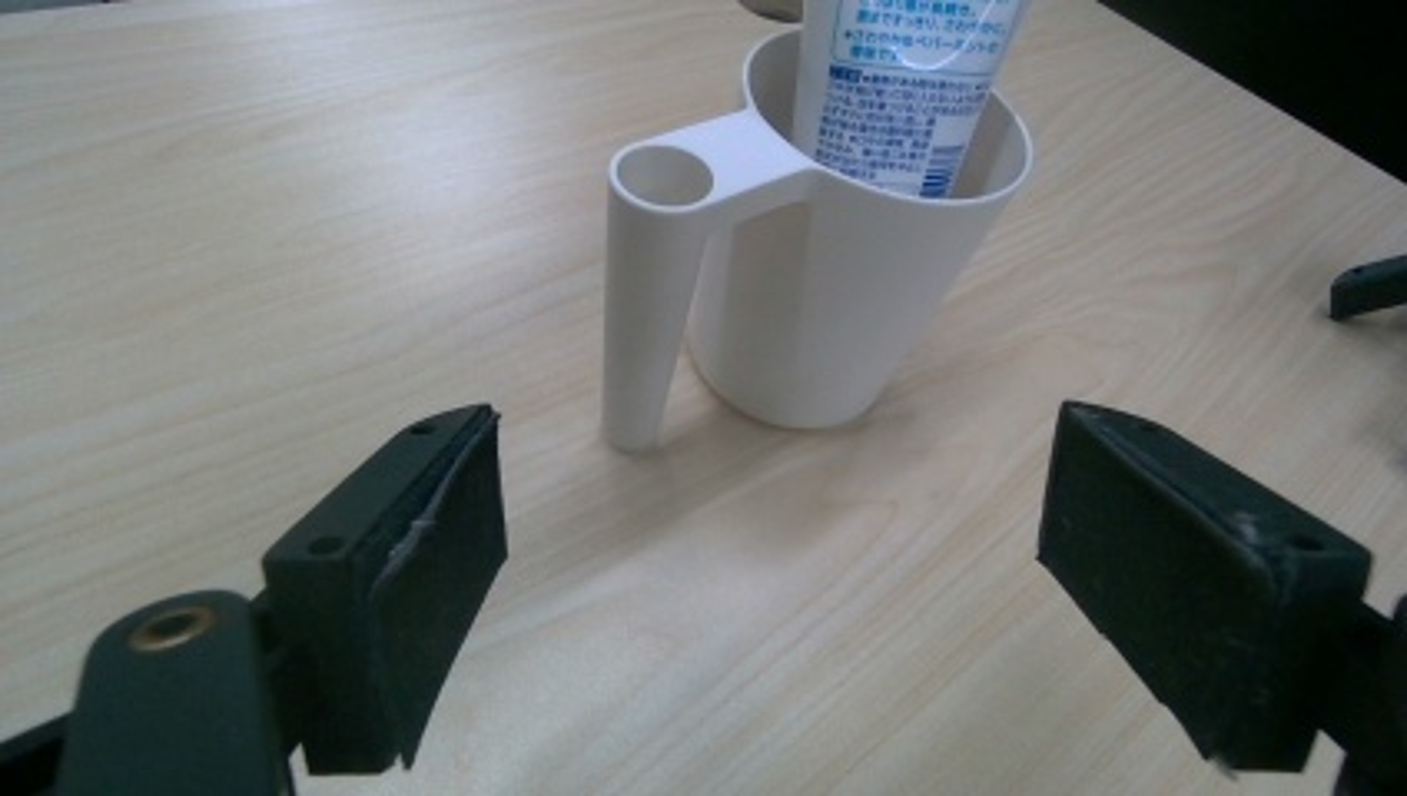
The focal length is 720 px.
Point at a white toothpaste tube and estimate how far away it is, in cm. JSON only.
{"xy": [900, 58], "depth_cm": 16.0}
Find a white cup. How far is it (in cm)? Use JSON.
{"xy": [814, 260], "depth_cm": 17.2}
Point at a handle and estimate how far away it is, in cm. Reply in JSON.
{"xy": [701, 177], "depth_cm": 15.0}
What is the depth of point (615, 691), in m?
0.179
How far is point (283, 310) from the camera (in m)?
0.230
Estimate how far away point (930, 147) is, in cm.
17.1
